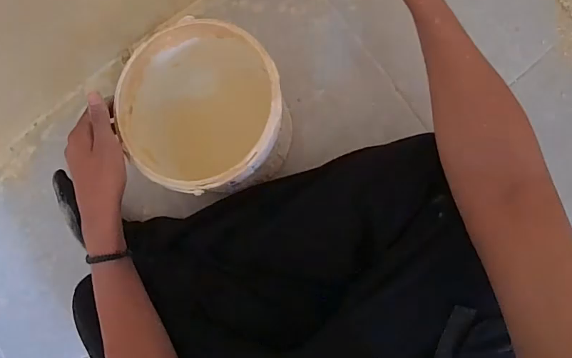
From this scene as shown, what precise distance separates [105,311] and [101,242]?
0.227 ft

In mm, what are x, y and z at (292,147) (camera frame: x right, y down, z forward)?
(9, -44, 612)

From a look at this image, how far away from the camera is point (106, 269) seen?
1.296 feet

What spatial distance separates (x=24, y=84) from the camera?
608 millimetres

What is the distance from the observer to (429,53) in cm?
38.3

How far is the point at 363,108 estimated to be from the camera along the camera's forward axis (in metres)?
0.611

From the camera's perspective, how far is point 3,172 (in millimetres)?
660

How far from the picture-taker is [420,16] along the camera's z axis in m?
0.384

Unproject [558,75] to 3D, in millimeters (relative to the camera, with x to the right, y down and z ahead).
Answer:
(433, -141, 579)

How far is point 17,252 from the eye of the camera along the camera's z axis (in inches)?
25.23

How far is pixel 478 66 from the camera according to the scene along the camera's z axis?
350mm

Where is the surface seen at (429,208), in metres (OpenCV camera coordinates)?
(0.134, 0.031, 0.398)

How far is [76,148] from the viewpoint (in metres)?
0.414

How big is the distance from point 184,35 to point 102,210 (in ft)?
0.698
